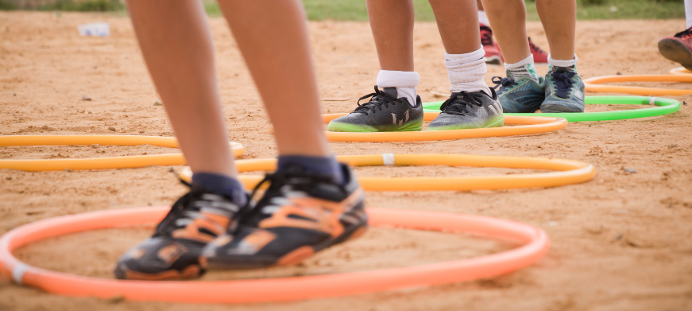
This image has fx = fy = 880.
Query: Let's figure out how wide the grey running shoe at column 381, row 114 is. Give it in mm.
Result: 99
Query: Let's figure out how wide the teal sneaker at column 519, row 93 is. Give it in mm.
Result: 86
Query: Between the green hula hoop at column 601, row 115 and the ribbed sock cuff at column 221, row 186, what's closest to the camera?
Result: ribbed sock cuff
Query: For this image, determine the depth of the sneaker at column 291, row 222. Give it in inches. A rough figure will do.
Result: 43
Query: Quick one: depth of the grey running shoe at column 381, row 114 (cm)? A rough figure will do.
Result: 186
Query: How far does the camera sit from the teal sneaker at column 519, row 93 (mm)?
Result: 2138
